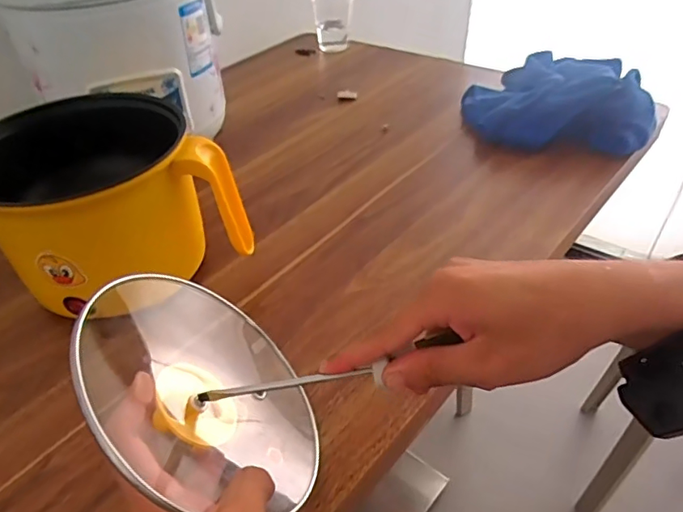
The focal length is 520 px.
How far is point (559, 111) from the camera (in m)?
0.58
